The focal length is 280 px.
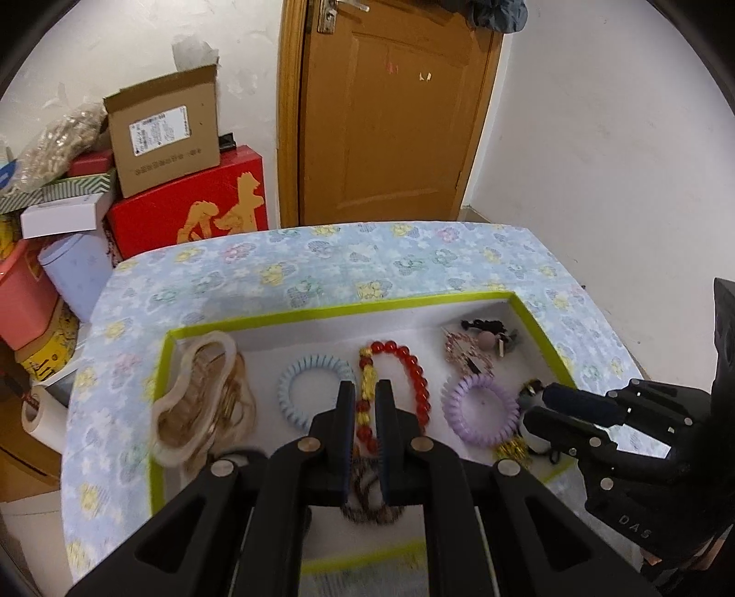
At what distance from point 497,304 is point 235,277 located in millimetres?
239

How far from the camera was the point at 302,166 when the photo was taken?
0.760m

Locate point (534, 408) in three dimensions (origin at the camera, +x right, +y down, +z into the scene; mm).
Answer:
(99, 54, 135)

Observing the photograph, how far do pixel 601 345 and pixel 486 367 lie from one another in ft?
0.589

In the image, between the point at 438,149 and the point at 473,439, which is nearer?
the point at 473,439

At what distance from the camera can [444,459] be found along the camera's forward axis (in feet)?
0.231

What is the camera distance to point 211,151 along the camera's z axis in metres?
0.480

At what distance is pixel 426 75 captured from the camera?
0.690 m

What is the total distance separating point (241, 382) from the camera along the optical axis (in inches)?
6.18

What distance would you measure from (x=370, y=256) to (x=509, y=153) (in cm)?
119.6

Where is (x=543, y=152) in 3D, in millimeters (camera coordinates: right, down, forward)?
(758, -686, 869)

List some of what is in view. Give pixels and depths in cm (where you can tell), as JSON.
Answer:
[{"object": "purple coil hair tie", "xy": [480, 408]}, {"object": "blue flowered cloth", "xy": [321, 256], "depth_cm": 27.6}, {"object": "blue coil hair tie", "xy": [294, 391]}, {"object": "wooden door", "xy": [391, 106], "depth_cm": 73.3}, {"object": "red bead bracelet", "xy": [415, 372]}]

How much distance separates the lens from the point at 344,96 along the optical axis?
638mm

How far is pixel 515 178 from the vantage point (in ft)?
3.445

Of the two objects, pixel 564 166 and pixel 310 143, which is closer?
pixel 310 143

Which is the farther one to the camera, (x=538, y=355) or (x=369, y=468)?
(x=538, y=355)

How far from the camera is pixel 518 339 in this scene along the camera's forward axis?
21.7 cm

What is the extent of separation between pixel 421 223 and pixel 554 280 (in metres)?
0.191
